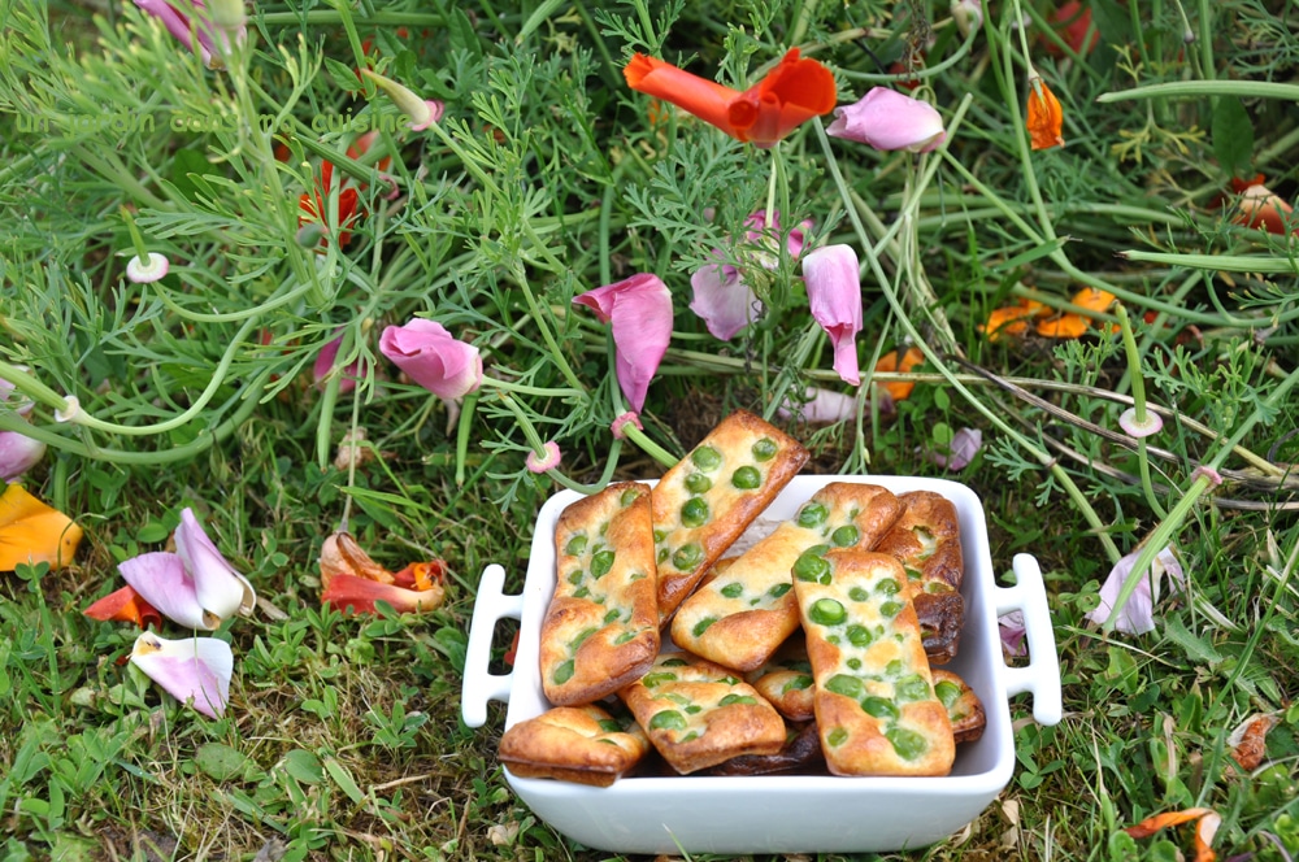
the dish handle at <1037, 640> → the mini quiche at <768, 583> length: 83 mm
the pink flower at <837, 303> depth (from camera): 621 mm
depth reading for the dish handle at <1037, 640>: 587 mm
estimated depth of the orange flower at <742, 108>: 552 mm
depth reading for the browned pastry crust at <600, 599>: 595 mm
